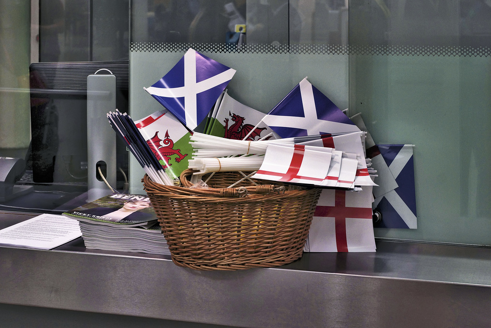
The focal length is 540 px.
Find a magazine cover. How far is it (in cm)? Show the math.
Pixel: (117, 210)
Edge pixels: (63, 213), (153, 209)
Apparent size = sqrt((153 - 63)^2 + (213 - 209)^2) = 90 px
Physical size: about 24.7 cm
Depth = focal length * physical size / apparent size = 540 * 24.7 / 90 = 148.2 cm
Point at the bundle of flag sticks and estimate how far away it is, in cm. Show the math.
Pixel: (138, 146)
Edge pixels: (113, 112), (167, 185)
Apparent size = sqrt((167 - 113)^2 + (185 - 112)^2) = 91 px
Physical size: about 21.5 cm
Depth = focal length * physical size / apparent size = 540 * 21.5 / 91 = 127.6 cm
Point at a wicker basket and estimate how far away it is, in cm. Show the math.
Pixel: (233, 221)
Edge pixels: (158, 218), (309, 225)
Apparent size = sqrt((309 - 158)^2 + (225 - 218)^2) = 151 px
Physical size: about 35.8 cm
Depth = focal length * physical size / apparent size = 540 * 35.8 / 151 = 128.0 cm
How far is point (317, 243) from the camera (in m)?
1.452
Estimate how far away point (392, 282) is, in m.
1.268
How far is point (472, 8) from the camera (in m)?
1.473
